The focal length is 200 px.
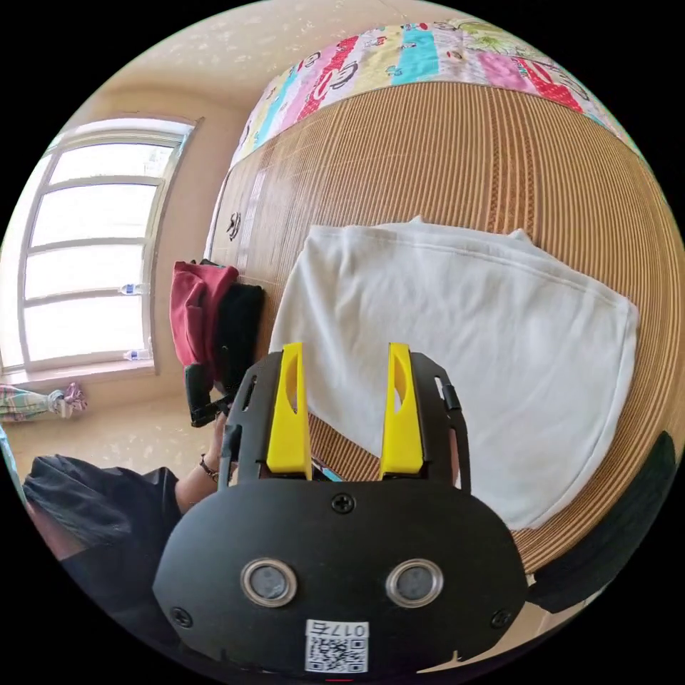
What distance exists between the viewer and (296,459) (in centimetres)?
6.2

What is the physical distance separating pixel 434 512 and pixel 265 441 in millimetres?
61

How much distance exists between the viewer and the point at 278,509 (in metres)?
0.042

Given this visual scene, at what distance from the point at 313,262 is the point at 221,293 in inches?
10.70

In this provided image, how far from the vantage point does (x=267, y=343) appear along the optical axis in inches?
19.30

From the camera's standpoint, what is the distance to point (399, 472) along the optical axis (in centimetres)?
5.9

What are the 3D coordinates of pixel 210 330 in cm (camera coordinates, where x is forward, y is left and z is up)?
(42.7, 32.8, 4.9)

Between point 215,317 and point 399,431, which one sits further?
point 215,317

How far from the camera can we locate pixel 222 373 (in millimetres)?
483

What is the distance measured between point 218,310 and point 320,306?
30.0 centimetres

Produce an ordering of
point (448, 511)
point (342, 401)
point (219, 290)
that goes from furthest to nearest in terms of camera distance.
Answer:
point (219, 290) → point (342, 401) → point (448, 511)

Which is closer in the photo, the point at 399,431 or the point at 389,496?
the point at 389,496

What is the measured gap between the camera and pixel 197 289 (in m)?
0.400

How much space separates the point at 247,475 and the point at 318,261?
31.6 centimetres

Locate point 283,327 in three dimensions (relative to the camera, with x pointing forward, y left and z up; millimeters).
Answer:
(355, 111, 41)

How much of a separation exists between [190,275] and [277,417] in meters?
0.630

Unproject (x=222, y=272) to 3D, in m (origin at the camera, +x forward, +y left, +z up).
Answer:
(0.424, 0.304, 0.193)

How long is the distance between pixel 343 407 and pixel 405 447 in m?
0.246

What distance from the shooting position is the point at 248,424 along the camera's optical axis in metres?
0.071

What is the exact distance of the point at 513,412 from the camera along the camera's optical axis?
0.168 m

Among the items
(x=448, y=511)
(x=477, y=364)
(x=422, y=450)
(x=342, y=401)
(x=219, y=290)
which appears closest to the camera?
(x=448, y=511)

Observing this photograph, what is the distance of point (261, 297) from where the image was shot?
0.474 meters

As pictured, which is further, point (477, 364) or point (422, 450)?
point (477, 364)
